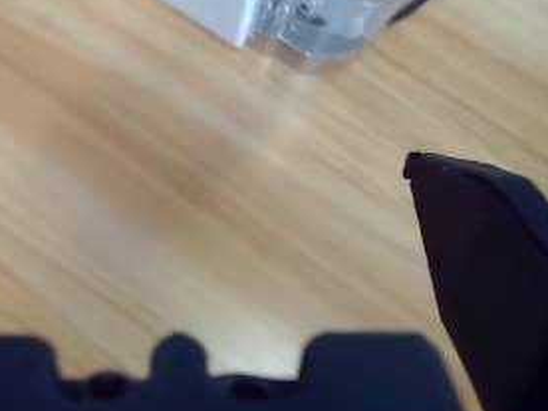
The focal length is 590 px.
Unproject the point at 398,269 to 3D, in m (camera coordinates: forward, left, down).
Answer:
(0.378, -0.075, 0.039)

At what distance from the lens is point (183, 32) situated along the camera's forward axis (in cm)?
38.0

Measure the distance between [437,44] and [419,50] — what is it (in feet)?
0.04

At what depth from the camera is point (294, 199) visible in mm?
375

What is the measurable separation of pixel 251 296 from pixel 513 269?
0.898ft

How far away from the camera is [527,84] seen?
0.41m

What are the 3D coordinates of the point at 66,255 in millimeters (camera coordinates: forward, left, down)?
(348, 127, 31)

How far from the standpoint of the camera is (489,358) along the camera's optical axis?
4.05 inches

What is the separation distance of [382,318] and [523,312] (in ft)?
0.93

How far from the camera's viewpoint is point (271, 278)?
365 millimetres

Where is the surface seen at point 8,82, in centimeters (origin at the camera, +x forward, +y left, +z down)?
(35.9, 16.9, -7.9)

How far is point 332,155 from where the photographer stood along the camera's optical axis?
1.255 ft

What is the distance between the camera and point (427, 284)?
0.38m

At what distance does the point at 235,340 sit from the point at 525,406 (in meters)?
0.27

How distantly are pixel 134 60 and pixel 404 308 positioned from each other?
230 millimetres

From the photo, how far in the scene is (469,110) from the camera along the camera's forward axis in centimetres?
40.0

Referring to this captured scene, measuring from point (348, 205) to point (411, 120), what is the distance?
7.0 cm

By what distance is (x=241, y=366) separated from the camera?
35.4 cm
